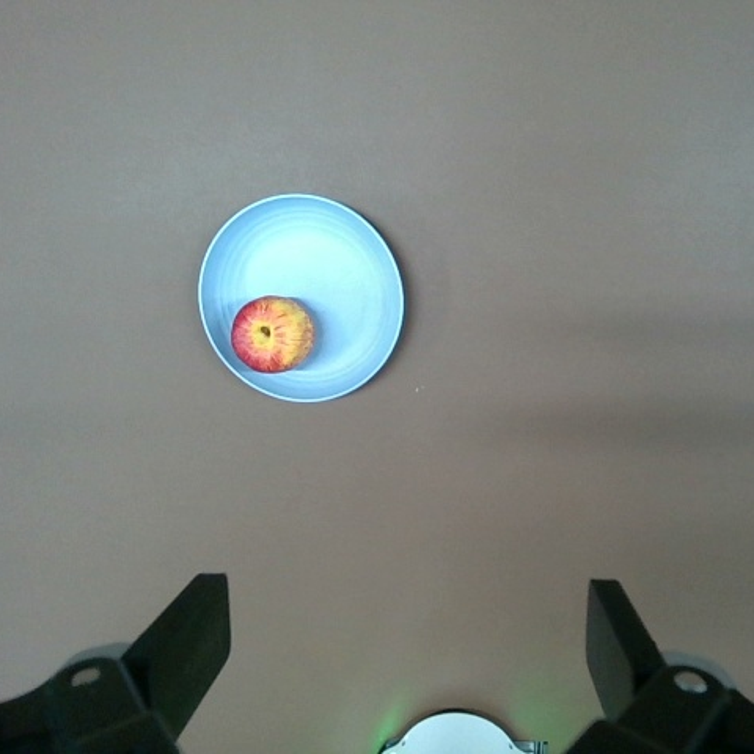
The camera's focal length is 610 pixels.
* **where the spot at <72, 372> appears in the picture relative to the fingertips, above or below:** Above.
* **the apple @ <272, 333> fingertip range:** 43 centimetres.
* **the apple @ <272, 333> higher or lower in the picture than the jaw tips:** Higher.
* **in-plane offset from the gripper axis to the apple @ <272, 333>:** 15 centimetres to the left; 7 centimetres up.
